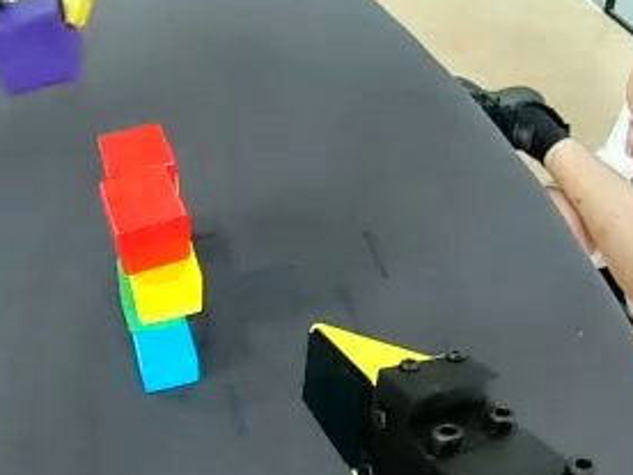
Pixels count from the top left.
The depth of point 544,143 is 702 millimeters.
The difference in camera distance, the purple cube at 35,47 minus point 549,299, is -185 millimeters.
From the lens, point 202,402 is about 253 millimeters away.
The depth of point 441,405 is 75 millimeters.
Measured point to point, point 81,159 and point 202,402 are 223 millimeters apart.
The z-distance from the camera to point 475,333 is 306 millimeters.
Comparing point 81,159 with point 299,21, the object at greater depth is point 299,21.
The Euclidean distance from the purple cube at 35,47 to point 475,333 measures 295 millimeters.
